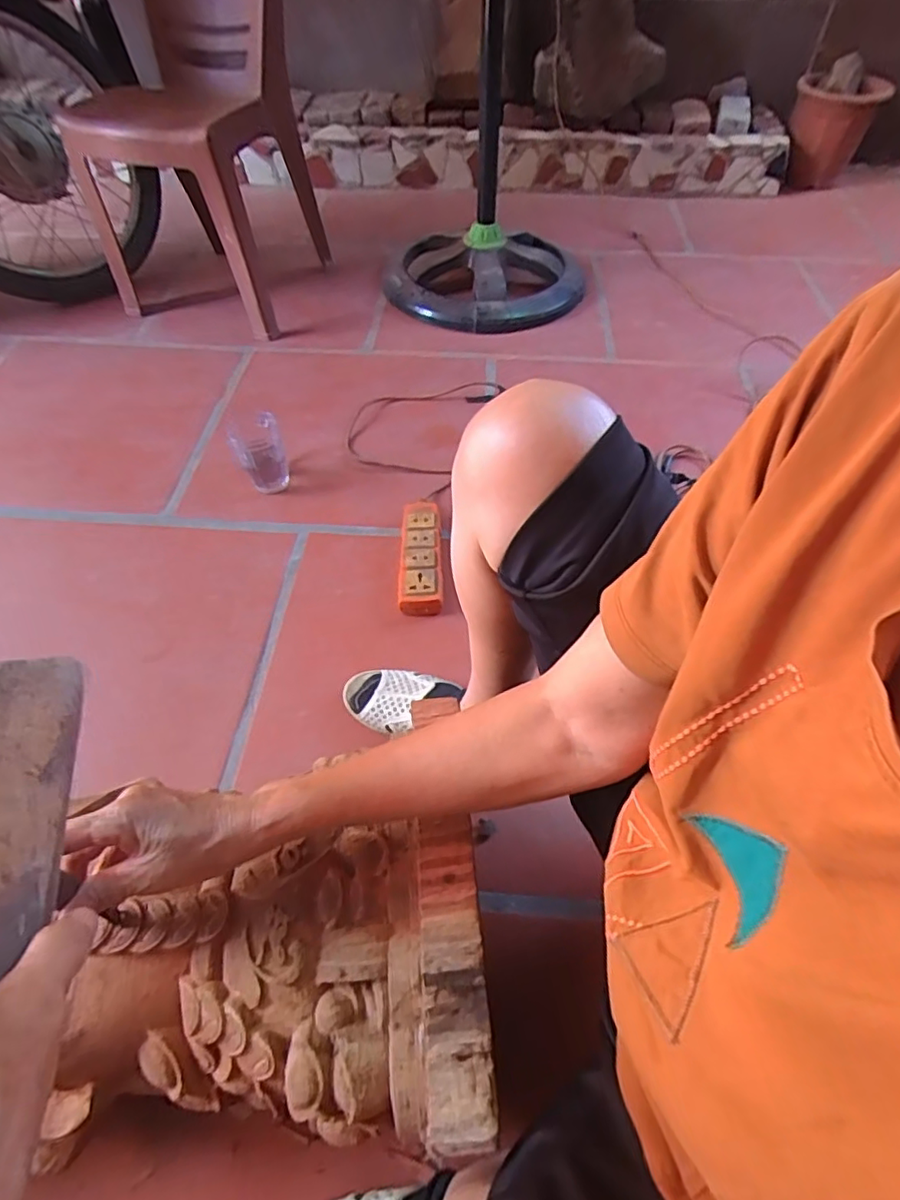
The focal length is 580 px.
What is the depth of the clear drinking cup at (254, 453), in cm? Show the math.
Edge pixels: (247, 413), (271, 495)
Actual size ≈ 14.0 cm
Size in the image = √((271 − 247)² + (495 − 413)²) = 85 px
Depth = focal length × actual size / size in the image = 580 × 14.0 / 85 = 95.5 cm
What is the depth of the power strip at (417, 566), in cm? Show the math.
Edge pixels: (420, 501), (420, 616)
Actual size ≈ 17.3 cm
Size in the image = 616 − 501 = 115 px
Depth = focal length × actual size / size in the image = 580 × 17.3 / 115 = 87.3 cm
